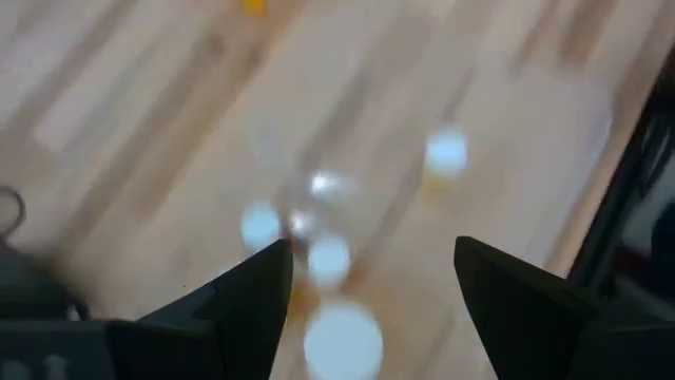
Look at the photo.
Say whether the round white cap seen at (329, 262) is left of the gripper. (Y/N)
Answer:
Y
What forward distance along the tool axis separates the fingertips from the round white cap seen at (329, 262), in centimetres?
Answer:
9 cm
